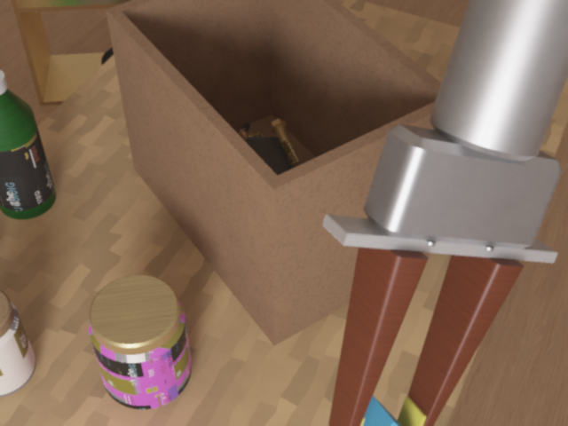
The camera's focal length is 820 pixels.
<question>How far is the jar at x=140, y=341 to the bolt at x=284, y=141? Reply in plain English.</question>
<answer>About 11.9 in apart.</answer>
<question>How far is the surface at x=138, y=392 to the surface at x=202, y=56? Reply in plain English.</question>
<answer>That's roughly 15.0 in.</answer>
<question>how far the surface at x=35, y=103 from the surface at x=271, y=198
Reply in plain English.</question>
<answer>Roughly 58.9 in in a straight line.</answer>
<question>For the jar at x=140, y=341 and the bolt at x=284, y=141, whose distance to the camera is larger? Reply in plain English.</question>
<answer>It would be the bolt.</answer>
<question>Depth to the surface at x=564, y=328, please. Reply in plain English.</question>
<answer>Maybe 61.7 in.</answer>
<question>which is nearer, the surface at x=340, y=0 or the surface at x=202, y=56
Reply in plain English.</question>
<answer>The surface at x=202, y=56, it seems.</answer>
<question>Length of the straight line joining the surface at x=84, y=64 and the surface at x=340, y=0? Reply in plain English.</question>
<answer>Best guess: 41.6 in.</answer>
